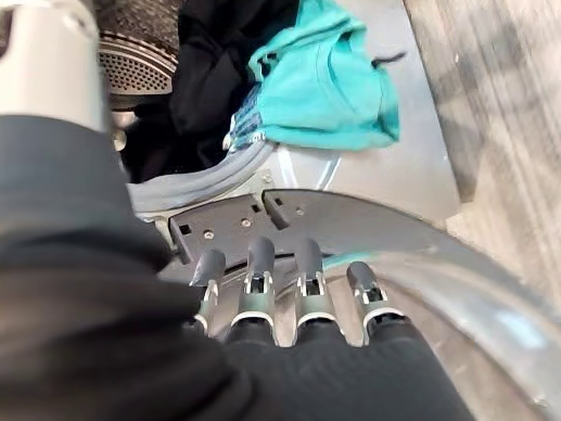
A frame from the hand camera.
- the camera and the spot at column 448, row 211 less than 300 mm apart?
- no
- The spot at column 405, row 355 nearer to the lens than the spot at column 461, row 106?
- yes
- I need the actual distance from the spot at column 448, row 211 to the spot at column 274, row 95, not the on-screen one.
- 291 mm
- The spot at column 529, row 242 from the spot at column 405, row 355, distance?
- 440 mm
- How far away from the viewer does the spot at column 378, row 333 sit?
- 114 mm
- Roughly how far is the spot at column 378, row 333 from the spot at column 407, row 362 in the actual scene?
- 27 mm
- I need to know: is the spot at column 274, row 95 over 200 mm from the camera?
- yes
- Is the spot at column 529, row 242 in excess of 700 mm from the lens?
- no
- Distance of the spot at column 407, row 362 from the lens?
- 87 mm
